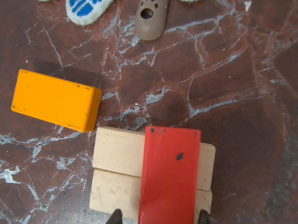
**How far do I shift left or right to line up with the red block located at (168,190)?**
right by 0.006 meters

**How far do I shift left or right to line up with the orange block located at (55,99)?
A) left by 0.068 meters
B) right by 0.068 meters**
A

**the depth at the red block located at (168,190)?
A) 0.091 meters
B) 0.198 meters
C) 0.041 meters**
A

**How far is the orange block located at (55,99) in front of your fingers, counting only the gripper's forward direction?
A) 0.050 meters
B) 0.028 meters**
A

**What is the up/down distance the TCP must travel in the tool frame to align with the red block located at (168,190)?**
up by 0.016 meters

